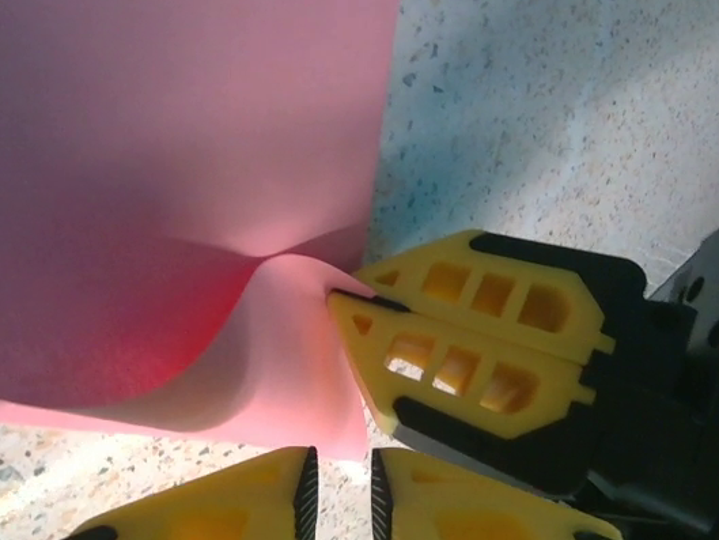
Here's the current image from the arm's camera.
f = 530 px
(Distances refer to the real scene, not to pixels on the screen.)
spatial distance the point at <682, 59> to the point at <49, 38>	10.6 inches.
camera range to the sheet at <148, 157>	3.6 inches.
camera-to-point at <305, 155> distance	4.6 inches.
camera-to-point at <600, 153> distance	9.0 inches.
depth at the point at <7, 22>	2.7 inches.
